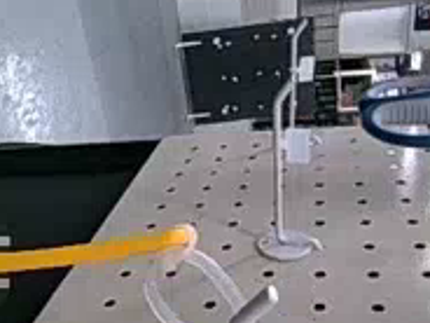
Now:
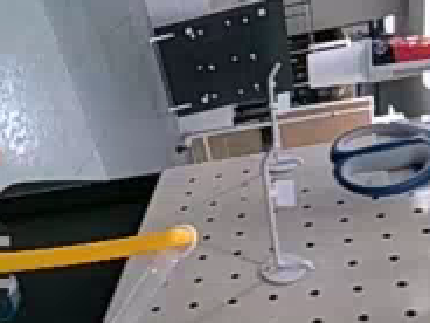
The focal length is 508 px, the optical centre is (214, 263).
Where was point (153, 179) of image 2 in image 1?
[149, 146]
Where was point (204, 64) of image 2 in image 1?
[228, 74]
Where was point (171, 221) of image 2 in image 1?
[163, 186]
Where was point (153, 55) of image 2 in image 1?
[178, 59]
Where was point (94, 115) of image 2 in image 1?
[111, 111]
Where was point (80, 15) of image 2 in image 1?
[110, 10]
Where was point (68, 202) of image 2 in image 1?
[55, 162]
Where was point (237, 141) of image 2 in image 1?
hidden
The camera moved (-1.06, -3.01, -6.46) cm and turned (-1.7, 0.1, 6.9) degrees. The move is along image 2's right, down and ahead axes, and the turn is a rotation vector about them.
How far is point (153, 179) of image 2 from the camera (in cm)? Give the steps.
Match in image 1: (149, 146)
Lens distortion: small
Corrected for the turn = (149, 146) rotated by (1.7, -0.1, -6.9) degrees = (133, 139)
Shift in y = 139 - 179 = -40 px
Pixels from centre = 139 - 263 = -124 px
Depth = (focal length · move down - pixels from centre · move ahead) / shift = (508 · (-3.01) - (-124) · (-6.46)) / (-40) = (-1529.08 - 801.04) / (-40) = -2330.12 / (-40) = 58.3 cm
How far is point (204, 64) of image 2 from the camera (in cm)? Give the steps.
Match in image 1: (228, 74)
Lens distortion: small
Corrected for the turn = (228, 74) rotated by (1.7, -0.1, -6.9) degrees = (203, 56)
Shift in y = 56 - 64 = -8 px, too small to triangulate
Depth ≈ 451.7 cm
